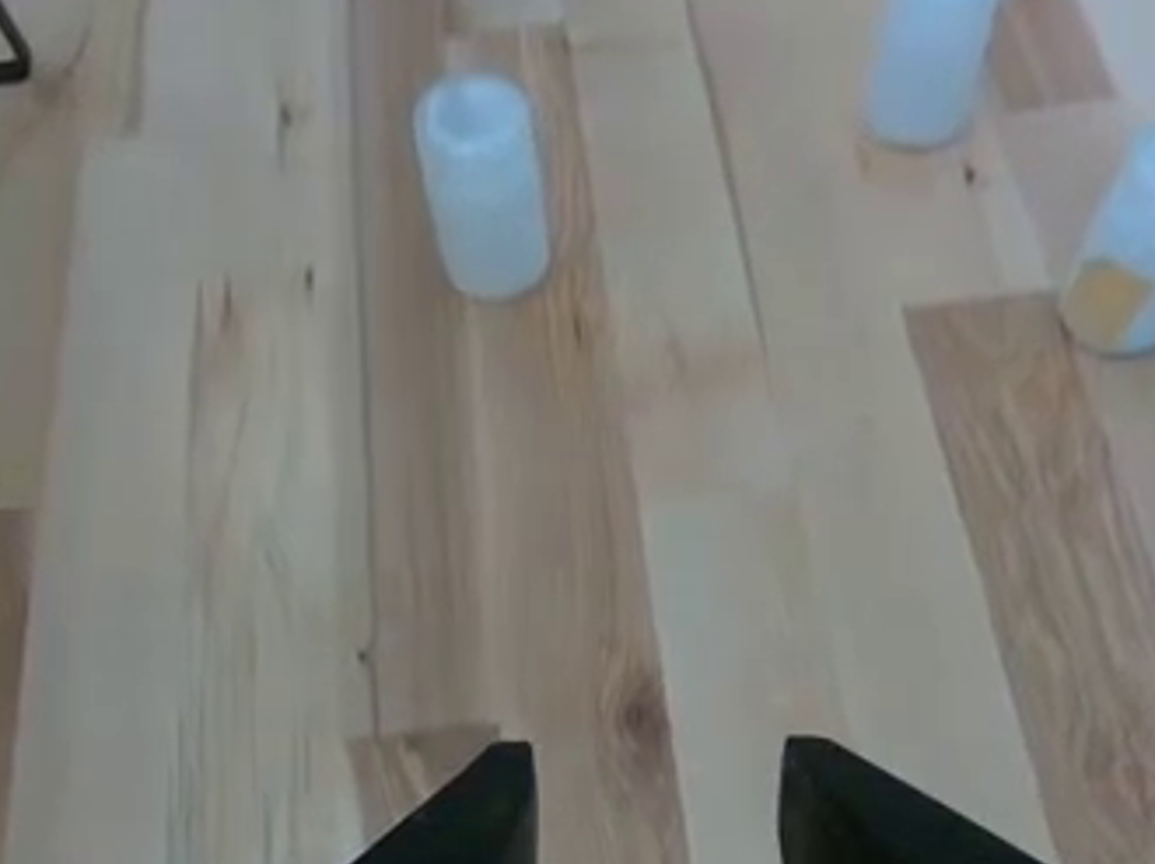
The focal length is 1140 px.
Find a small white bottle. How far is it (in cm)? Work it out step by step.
Pixel: (477, 117)
Edge pixels: (464, 73), (504, 297)
Size in pixels = √((504 − 464)² + (297 − 73)²) = 228 px
Physical size ≈ 6.5 cm
Distance = focal length × physical size ÷ size in pixels = 1140 × 6.5 ÷ 228 = 32.5 cm
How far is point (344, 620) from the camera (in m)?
0.313
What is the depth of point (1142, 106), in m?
0.372
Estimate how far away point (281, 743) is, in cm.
29.9
